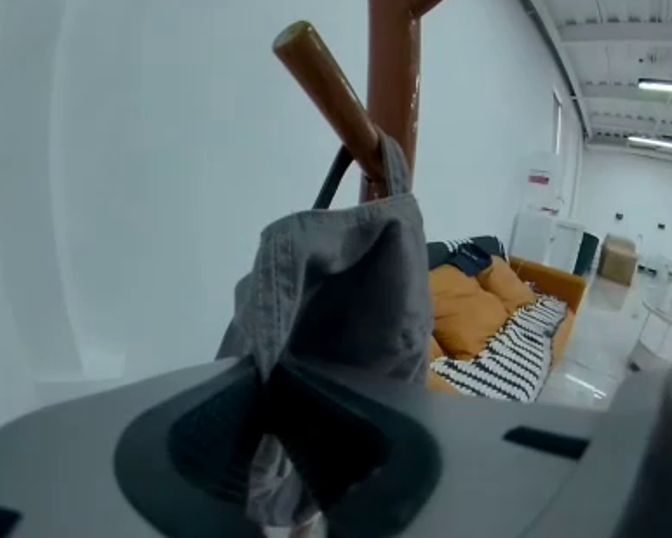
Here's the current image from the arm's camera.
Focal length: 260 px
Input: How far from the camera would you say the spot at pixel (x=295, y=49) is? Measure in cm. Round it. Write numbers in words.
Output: eight centimetres
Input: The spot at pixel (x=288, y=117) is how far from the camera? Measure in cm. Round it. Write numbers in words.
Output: sixty-three centimetres
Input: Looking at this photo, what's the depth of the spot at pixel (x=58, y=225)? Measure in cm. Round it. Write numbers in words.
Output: thirty-six centimetres
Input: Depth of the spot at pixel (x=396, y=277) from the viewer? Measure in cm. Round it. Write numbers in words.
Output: twelve centimetres
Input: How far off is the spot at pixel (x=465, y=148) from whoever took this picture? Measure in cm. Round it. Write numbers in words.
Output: one hundred twenty-two centimetres
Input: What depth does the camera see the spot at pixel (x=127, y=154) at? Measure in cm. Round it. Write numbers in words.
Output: forty-one centimetres
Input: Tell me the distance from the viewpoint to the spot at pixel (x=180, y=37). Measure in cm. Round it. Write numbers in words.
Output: thirty-eight centimetres
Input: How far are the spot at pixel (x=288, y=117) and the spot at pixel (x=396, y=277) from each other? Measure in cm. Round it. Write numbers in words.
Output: sixty-seven centimetres
